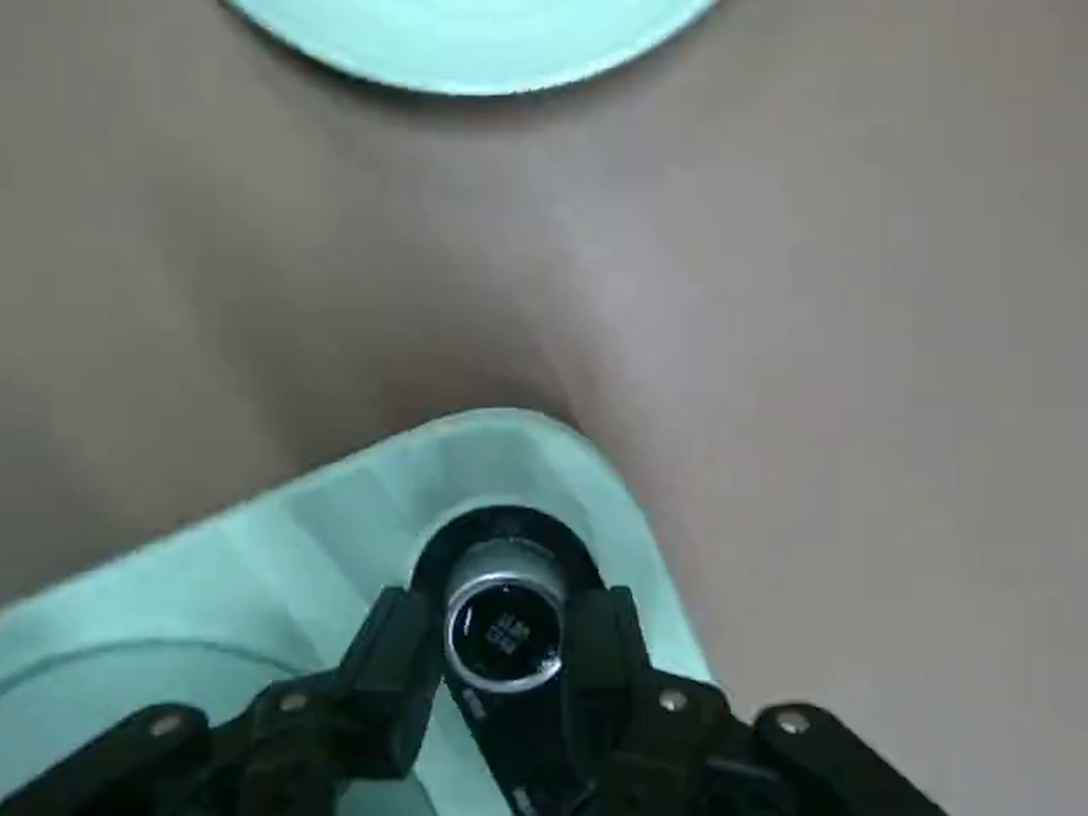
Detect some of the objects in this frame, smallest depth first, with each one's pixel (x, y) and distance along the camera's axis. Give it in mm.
- mint green tray: [276, 585], 178 mm
- mint green plate: [442, 46], 196 mm

